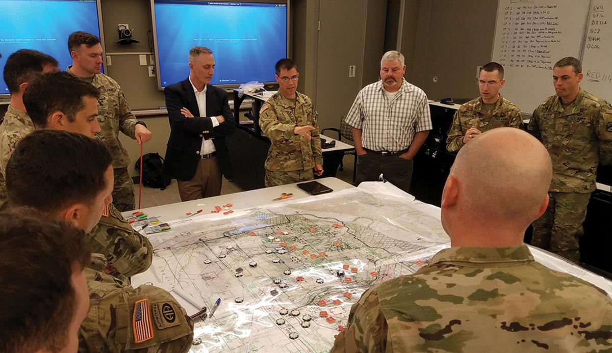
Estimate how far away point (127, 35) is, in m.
4.547
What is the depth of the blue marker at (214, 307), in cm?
152.3
